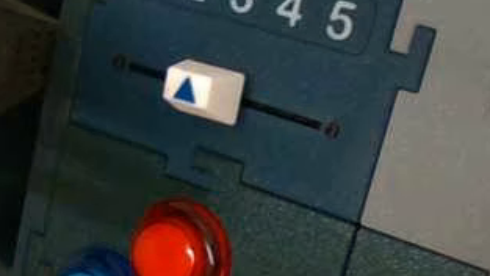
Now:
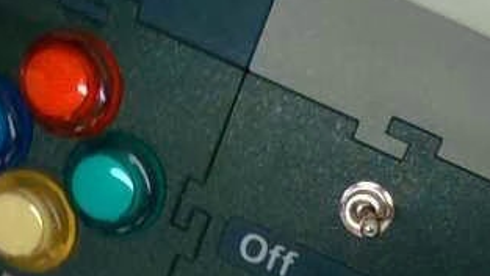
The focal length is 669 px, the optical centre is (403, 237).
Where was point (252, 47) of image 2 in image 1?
[362, 199]
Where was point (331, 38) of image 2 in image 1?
[448, 181]
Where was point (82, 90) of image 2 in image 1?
[190, 261]
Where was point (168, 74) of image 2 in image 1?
[276, 236]
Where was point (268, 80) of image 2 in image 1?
[383, 234]
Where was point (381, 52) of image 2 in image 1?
out of view
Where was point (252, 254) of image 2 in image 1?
out of view
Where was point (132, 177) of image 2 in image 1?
out of view
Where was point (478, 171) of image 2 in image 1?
out of view
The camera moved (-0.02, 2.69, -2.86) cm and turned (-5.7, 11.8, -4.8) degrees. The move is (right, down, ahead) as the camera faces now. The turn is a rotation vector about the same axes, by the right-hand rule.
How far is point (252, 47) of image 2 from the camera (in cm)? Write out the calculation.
Match in image 1: (362, 199)
Lens distortion: small
Without the rotation = (362, 199) rotated by (5.7, -11.8, 4.8) degrees = (225, 120)
Parallax in y = 120 − 47 = 73 px
Pixels from centre = 120 − 237 = -117 px
Depth = (focal length × move down − pixels from centre × move ahead) ÷ parallax = (669 × 2.69 − (-117) × (-2.86)) ÷ 73 = (1799.61 − 334.62) ÷ 73 = 1464.99 ÷ 73 = 20.1 cm
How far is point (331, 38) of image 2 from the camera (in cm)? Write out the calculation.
Match in image 1: (448, 181)
Lens distortion: small
Without the rotation = (448, 181) rotated by (5.7, -11.8, 4.8) degrees = (317, 111)
Parallax in y = 111 − 38 = 73 px
Pixels from centre = 111 − 237 = -126 px
Depth = (focal length × move down − pixels from centre × move ahead) ÷ parallax = (669 × 2.69 − (-126) × (-2.86)) ÷ 73 = (1799.61 − 360.36) ÷ 73 = 1439.25 ÷ 73 = 19.7 cm
